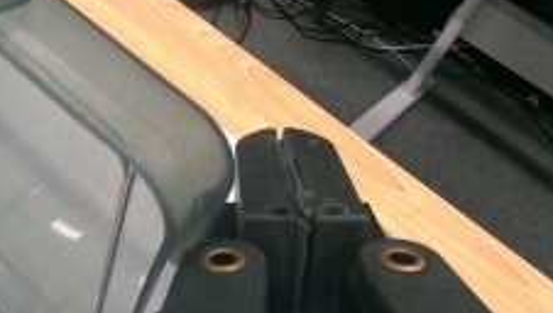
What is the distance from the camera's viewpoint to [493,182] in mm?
1546

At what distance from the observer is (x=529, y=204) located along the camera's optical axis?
1.54 meters

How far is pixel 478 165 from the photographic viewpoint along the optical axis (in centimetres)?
157.3

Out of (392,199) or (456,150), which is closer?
(392,199)

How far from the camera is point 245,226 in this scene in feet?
0.27

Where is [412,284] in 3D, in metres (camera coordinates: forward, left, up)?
(0.068, -0.017, -0.016)

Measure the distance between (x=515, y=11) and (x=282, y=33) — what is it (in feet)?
2.15

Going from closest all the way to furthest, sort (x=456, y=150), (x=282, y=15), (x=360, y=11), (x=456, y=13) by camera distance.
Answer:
(x=456, y=13), (x=456, y=150), (x=282, y=15), (x=360, y=11)

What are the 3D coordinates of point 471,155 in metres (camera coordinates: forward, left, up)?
(1.590, -0.561, 0.005)

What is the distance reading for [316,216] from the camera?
82 mm

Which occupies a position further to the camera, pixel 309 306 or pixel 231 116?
pixel 231 116

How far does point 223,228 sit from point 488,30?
156.4 cm

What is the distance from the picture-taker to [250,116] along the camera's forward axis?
13.88 inches

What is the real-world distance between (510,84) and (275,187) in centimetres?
197.6

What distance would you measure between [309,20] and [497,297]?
5.093 ft

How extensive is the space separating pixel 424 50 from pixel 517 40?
1.379 ft

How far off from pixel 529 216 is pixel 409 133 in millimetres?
385

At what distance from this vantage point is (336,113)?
59.29 inches

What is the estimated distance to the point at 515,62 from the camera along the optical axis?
1.51 meters

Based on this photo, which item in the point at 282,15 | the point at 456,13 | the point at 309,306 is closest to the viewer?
the point at 309,306

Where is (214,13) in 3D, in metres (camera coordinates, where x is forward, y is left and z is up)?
(1.609, 0.193, 0.440)

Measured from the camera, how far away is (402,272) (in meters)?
0.07

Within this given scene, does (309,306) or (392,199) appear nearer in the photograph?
(309,306)
